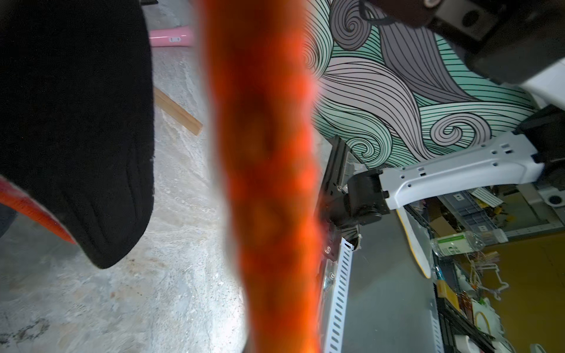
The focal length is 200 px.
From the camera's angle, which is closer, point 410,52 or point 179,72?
point 179,72

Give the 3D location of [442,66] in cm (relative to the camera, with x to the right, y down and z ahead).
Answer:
(40.5, -26.2, 48.8)

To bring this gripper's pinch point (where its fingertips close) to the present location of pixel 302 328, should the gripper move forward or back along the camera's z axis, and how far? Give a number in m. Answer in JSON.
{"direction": "back", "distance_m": 0.026}

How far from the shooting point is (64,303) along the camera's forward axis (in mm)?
205

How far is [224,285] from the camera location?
11.67 inches

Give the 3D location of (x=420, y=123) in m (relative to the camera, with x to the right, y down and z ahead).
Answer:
(0.419, -0.155, 0.583)

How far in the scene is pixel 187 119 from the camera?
1.197ft

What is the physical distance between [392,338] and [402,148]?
49.7cm

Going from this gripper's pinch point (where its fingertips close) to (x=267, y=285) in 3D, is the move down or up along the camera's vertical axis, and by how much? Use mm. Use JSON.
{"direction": "up", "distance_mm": 16}

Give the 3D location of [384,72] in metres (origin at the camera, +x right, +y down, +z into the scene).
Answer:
(0.288, -0.274, 0.539)

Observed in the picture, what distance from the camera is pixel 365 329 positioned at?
40.8 centimetres

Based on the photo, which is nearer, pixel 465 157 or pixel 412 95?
pixel 465 157

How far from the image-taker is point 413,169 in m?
0.369

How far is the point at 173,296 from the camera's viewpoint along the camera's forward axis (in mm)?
257

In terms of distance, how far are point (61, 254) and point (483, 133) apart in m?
0.886

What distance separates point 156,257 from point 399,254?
638 millimetres

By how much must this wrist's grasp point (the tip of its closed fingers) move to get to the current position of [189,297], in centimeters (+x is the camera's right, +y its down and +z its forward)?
(-12.1, 9.8, 17.1)

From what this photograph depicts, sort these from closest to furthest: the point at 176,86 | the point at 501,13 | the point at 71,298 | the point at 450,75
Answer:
the point at 501,13
the point at 71,298
the point at 176,86
the point at 450,75

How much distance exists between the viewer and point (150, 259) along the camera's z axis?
26.0 cm

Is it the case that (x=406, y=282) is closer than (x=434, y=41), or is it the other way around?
(x=434, y=41)

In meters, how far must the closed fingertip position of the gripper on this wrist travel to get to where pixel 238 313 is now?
0.245

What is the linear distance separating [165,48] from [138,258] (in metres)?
0.395

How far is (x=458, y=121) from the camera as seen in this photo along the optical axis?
54.4 cm

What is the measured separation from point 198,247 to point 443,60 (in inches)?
26.16

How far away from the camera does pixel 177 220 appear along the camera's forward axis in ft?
0.974

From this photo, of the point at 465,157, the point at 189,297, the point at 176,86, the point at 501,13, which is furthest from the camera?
the point at 176,86

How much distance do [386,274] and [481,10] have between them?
1.852ft
